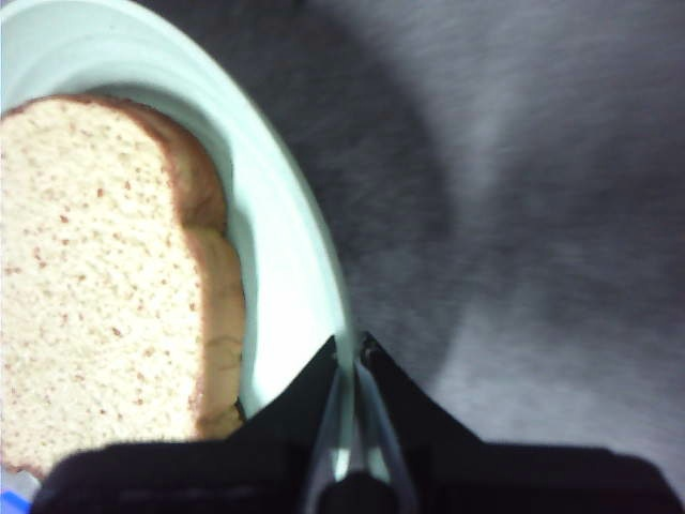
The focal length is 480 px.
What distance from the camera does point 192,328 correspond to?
5.86 inches

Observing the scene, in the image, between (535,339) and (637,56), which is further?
(535,339)

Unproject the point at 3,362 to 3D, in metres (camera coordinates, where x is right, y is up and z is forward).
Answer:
(-0.138, -0.043, 0.192)

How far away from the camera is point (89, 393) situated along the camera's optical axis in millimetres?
173

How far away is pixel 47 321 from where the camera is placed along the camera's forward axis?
0.577ft

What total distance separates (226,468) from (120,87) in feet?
0.499

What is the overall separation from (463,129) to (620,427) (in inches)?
3.69

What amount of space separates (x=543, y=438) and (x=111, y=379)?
0.463 feet

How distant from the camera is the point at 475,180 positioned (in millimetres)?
138

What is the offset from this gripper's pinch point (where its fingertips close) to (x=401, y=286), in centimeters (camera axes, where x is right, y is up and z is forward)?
(1.6, 1.6, 1.8)

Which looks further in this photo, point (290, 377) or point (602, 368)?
point (290, 377)

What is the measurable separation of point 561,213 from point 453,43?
5.5 centimetres

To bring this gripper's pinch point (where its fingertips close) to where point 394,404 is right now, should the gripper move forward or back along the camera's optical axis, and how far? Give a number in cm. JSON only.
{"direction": "back", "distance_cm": 4.2}

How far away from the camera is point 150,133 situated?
14.7cm

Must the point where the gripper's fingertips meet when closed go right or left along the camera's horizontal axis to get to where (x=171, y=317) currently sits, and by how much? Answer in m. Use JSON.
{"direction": "left", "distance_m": 0.056}

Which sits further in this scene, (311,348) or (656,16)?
(311,348)

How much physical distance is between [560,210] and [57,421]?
0.191 meters

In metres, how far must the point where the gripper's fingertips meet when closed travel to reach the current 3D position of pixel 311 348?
0.022

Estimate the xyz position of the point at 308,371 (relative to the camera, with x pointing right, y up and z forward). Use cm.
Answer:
(-0.9, -2.6, 10.6)

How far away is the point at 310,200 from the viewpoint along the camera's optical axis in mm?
112

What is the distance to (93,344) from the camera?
0.550 feet

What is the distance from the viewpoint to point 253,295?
0.162 meters

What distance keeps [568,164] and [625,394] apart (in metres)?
0.065

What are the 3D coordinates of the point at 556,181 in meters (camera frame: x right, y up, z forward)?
(0.055, 0.020, 0.130)

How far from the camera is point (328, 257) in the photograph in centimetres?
11.1
